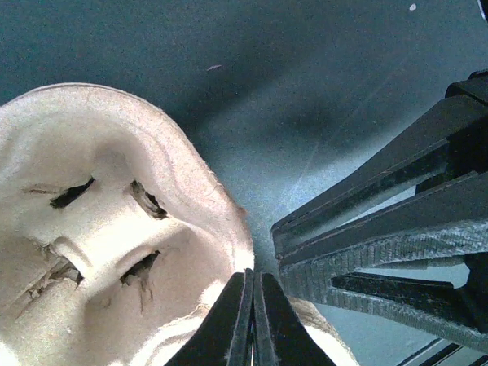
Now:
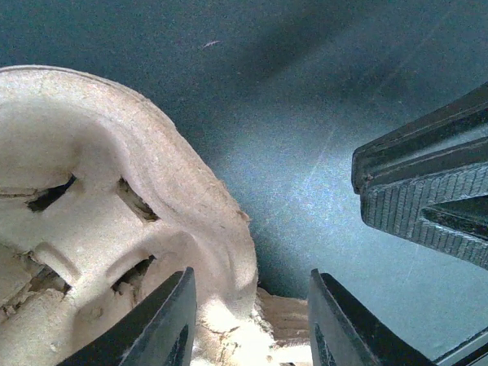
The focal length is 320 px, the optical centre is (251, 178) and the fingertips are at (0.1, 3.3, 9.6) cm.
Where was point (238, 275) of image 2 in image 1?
[238, 260]
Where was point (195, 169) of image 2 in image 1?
[205, 171]
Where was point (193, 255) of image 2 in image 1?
[195, 250]
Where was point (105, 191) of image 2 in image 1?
[119, 191]
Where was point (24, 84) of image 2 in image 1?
[74, 98]
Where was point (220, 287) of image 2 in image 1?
[221, 273]
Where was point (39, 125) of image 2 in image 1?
[76, 132]
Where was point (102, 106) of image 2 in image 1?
[134, 117]
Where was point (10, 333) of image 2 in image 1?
[36, 313]
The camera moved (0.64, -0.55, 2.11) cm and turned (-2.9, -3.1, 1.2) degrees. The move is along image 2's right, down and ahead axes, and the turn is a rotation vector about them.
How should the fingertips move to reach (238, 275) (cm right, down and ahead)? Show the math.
Same point in image 1: (238, 260)
Lens distortion: small
Without the rotation = (238, 260) rotated by (2.9, 3.1, -1.2) degrees = (257, 243)
Parallax in y = 243 − 275 = -32 px
Pixels from centre = 243 − 178 = 65 px
Depth = (focal length × move down − pixels from centre × move ahead) / parallax = (320 × (-0.55) − 65 × 2.11) / (-32) = (-176 − 137.15) / (-32) = -313.15 / (-32) = 9.8 cm
Right of the camera = (x − centre x) × depth / focal length = (238 − 251) × 9.8 / 320 = -0.4 cm
Down from the camera = (y − centre y) × depth / focal length = (275 − 178) × 9.8 / 320 = 3.0 cm
From the fingertips = (right, down, depth) − fingertips = (-0.4, 3.0, 9.8) − (0.1, 3.3, 9.6) = (-0.5, -0.3, 0.2) cm
Between the fingers? yes
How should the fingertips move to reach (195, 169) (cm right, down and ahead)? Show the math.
Same point in image 1: (205, 171)
Lens distortion: small
Without the rotation = (205, 171) rotated by (2.9, 3.1, -1.2) degrees = (222, 156)
Parallax in x = 222 − 195 = 27 px
Pixels from centre = 222 − 251 = -29 px
Depth = (focal length × move right − pixels from centre × move ahead) / parallax = (320 × 0.64 − (-29) × 2.11) / 27 = (204.8 − (-61.19)) / 27 = 265.99 / 27 = 9.9 cm
Right of the camera = (x − centre x) × depth / focal length = (195 − 251) × 9.9 / 320 = -1.7 cm
Down from the camera = (y − centre y) × depth / focal length = (169 − 178) × 9.9 / 320 = -0.3 cm
From the fingertips = (right, down, depth) − fingertips = (-1.7, -0.3, 9.9) − (0.1, 3.3, 9.6) = (-1.8, -3.6, 0.3) cm
Between the fingers? no
